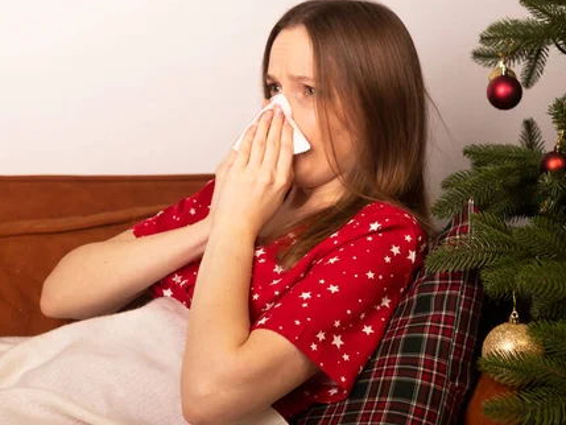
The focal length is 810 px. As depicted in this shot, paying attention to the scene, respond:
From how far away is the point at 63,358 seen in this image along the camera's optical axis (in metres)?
1.33

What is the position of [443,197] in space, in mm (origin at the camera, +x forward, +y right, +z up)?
(1488, 298, 28)

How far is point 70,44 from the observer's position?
6.70 ft

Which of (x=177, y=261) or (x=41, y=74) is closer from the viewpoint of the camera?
(x=177, y=261)

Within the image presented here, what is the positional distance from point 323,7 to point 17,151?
0.94 metres

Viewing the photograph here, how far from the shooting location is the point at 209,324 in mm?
1205

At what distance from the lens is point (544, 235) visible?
3.84 feet

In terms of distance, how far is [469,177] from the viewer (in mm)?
1465

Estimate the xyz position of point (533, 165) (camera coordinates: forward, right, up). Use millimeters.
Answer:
(1464, 459, 86)

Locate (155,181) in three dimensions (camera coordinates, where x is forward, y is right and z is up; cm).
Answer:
(197, -31, 8)

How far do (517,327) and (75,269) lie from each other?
0.83m

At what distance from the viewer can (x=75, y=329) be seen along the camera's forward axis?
142 centimetres

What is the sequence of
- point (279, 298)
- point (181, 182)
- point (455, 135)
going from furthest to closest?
point (455, 135), point (181, 182), point (279, 298)

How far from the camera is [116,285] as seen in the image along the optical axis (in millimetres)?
1518

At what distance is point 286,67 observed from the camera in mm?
1460

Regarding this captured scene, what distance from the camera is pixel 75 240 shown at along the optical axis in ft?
5.89

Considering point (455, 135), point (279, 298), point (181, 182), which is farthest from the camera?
point (455, 135)

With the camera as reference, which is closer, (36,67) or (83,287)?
(83,287)

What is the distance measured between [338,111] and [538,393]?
1.96ft

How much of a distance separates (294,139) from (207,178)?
647mm

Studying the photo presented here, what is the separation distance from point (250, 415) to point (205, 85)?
1.15 metres

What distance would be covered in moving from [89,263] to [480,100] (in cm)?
134

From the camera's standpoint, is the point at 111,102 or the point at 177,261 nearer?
the point at 177,261
